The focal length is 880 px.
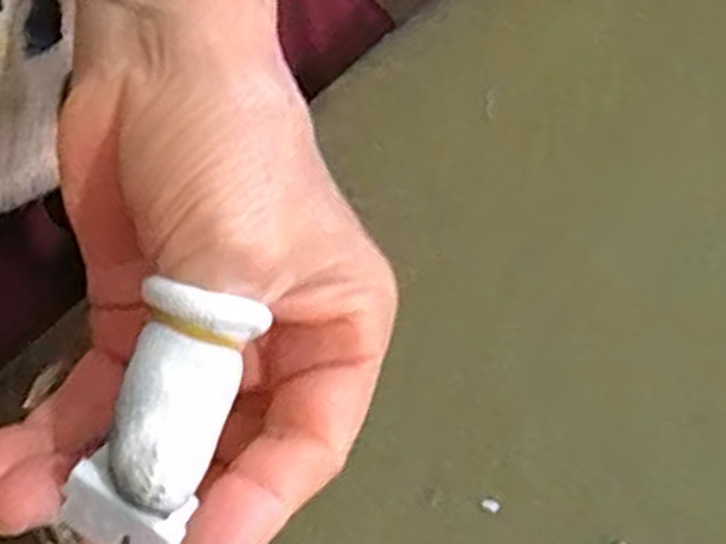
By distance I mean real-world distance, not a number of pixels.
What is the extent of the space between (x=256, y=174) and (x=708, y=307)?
6.46 inches

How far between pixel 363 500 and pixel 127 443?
0.101 metres

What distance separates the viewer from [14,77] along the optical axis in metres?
0.279

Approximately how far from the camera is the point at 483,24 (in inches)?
11.27

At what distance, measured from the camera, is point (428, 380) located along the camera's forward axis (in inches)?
10.62

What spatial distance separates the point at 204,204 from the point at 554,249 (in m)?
0.136

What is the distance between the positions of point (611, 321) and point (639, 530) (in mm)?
61

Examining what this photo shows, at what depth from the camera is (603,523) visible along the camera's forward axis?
0.271m

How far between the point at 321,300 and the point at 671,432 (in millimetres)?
130

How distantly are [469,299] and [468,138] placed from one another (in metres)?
0.050

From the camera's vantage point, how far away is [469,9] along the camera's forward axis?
28.6 centimetres

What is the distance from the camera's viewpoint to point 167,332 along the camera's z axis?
0.181 m

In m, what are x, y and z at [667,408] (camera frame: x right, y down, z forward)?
(0.088, 0.040, 0.279)

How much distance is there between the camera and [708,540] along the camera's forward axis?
0.277m

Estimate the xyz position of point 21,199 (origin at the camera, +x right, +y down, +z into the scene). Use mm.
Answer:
(-121, -26, 300)

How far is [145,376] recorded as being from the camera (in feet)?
0.587

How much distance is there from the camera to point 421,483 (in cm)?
26.3

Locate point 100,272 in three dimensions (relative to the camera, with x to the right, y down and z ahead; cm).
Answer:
(-6.6, 0.0, 21.6)
